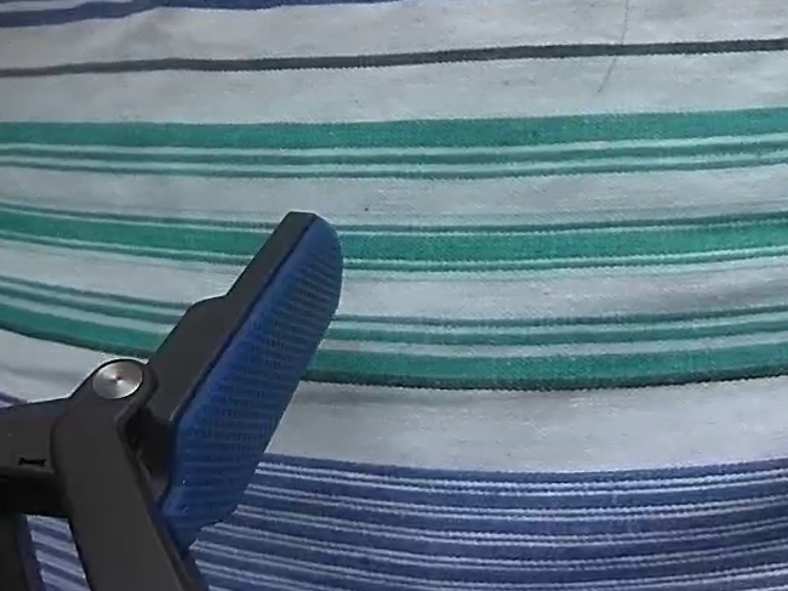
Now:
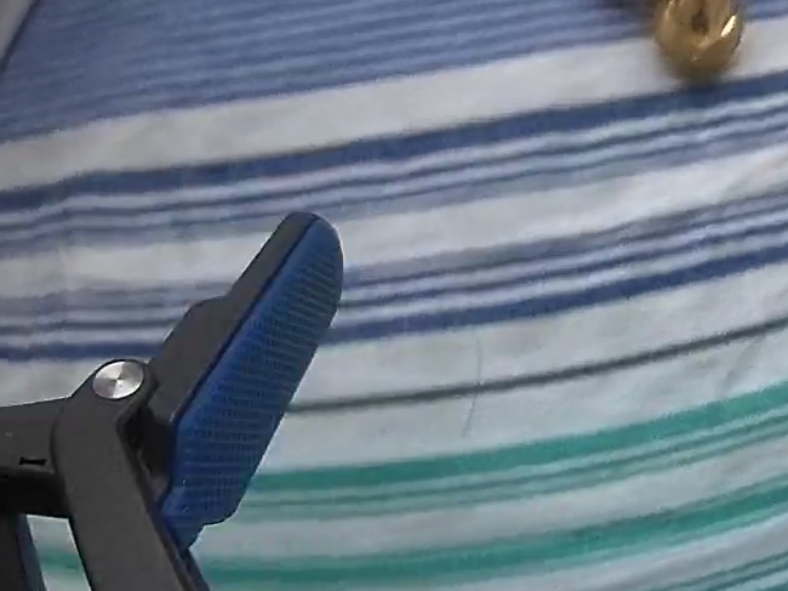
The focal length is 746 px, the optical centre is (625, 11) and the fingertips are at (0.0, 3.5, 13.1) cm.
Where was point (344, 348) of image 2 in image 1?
out of view
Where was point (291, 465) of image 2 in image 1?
[399, 118]
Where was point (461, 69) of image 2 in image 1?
out of view
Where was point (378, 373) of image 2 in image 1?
[516, 25]
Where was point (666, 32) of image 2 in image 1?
out of view
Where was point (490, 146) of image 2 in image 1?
out of view
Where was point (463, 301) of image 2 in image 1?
out of view
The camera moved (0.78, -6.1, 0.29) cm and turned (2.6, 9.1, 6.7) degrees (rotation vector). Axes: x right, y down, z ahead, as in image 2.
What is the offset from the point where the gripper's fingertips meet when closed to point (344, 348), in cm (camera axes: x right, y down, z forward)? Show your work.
Same point in image 1: out of view, so can't triangulate
Estimated depth ≈ 13.5 cm
Right of the camera ≈ -5.8 cm
Down from the camera ≈ 7.0 cm
Offset = (right, down, depth) - fingertips = (-5.8, 7.0, 13.5) - (0.0, 3.5, 13.1) = (-5.8, 3.5, 0.4) cm
Between the fingers? no
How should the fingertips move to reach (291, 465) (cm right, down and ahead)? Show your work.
Same point in image 1: (399, 118)
Lens distortion: too large to triangulate
Estimated depth ≈ 12.0 cm
Right of the camera ≈ -6.8 cm
Down from the camera ≈ 9.2 cm
Offset = (right, down, depth) - fingertips = (-6.8, 9.2, 12.0) - (0.0, 3.5, 13.1) = (-6.8, 5.7, -1.1) cm
Between the fingers? no
